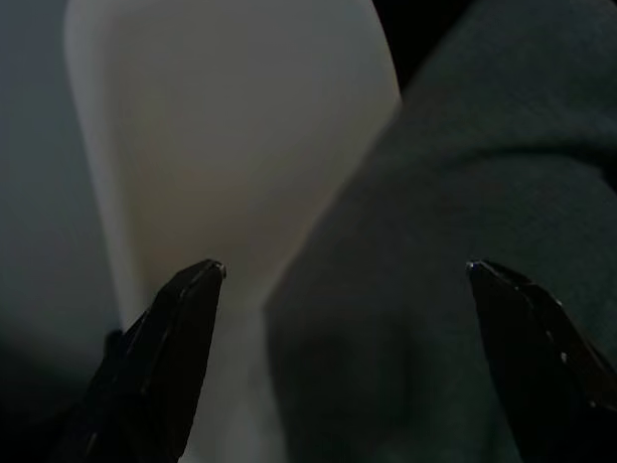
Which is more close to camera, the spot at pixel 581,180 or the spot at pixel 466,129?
The spot at pixel 581,180
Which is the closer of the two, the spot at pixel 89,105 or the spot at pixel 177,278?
The spot at pixel 177,278
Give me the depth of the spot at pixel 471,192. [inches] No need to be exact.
7 in
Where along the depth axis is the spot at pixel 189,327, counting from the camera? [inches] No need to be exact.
3 in
